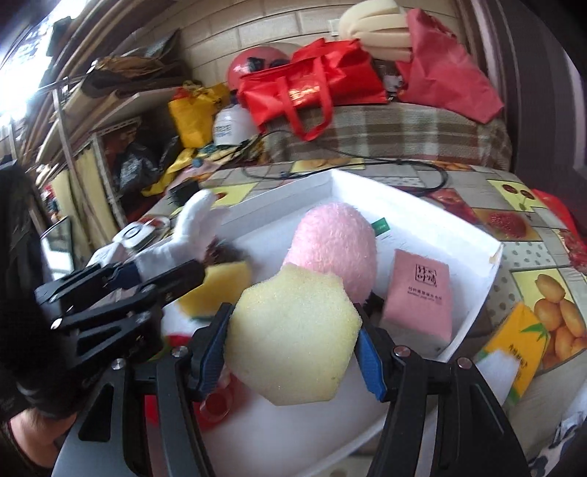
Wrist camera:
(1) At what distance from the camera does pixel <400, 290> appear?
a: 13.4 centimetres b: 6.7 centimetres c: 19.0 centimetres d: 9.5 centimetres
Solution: a
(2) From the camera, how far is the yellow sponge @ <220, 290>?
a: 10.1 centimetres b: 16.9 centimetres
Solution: b
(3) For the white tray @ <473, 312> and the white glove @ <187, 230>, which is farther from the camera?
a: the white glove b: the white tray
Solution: a
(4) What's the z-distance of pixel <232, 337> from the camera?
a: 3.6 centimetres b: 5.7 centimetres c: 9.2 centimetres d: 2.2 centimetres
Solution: c
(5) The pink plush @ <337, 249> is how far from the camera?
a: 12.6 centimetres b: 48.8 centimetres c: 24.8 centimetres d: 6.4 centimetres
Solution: a
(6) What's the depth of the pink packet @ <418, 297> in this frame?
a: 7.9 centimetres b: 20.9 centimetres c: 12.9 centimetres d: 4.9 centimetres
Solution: c
